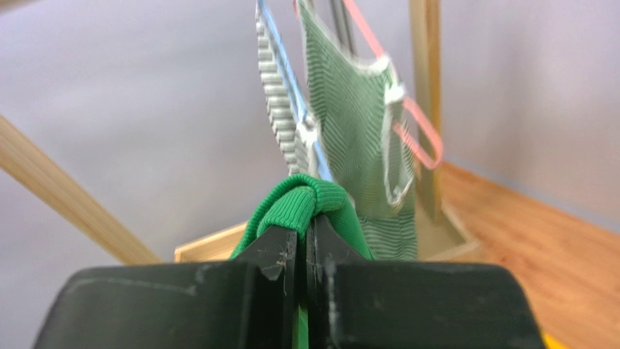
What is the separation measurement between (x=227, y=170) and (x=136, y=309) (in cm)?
71.5

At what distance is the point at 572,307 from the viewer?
0.458 m

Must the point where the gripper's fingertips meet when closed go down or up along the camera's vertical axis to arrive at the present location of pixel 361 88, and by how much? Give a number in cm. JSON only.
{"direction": "up", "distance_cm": 11.3}

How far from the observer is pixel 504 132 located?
0.577m

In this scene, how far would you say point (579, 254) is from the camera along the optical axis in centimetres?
50.6

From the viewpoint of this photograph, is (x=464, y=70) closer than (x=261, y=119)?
Yes

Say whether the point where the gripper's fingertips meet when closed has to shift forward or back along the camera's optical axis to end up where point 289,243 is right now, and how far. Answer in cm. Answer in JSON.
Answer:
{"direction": "back", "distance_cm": 5.7}

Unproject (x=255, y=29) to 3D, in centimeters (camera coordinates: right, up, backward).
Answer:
(-10.3, 29.3, -63.5)

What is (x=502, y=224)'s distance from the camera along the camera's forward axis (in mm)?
581

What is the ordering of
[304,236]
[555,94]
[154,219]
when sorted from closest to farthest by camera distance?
[304,236] < [555,94] < [154,219]

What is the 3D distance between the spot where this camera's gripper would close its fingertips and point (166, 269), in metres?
0.116

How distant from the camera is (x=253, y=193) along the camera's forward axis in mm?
796

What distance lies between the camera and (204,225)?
75.0 cm

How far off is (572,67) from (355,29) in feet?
1.407

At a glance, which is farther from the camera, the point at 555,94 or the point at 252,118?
the point at 252,118

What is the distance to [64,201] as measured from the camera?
0.404 metres

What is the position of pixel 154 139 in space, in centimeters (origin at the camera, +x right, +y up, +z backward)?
(-29.4, 6.5, -60.3)

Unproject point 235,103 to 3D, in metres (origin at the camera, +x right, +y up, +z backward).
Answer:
(-0.152, 0.151, -0.670)

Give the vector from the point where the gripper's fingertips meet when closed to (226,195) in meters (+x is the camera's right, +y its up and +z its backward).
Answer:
(-0.190, -0.035, -0.604)

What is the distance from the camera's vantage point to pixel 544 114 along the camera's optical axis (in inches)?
19.81

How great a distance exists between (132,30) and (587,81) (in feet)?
2.286

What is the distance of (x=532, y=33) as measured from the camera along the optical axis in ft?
1.479

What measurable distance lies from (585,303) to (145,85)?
2.591 feet

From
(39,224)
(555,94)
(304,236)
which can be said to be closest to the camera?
(304,236)

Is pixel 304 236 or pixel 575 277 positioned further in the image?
pixel 575 277

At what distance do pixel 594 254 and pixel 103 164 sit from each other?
85.1 cm

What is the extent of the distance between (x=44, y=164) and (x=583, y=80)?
2.407 ft
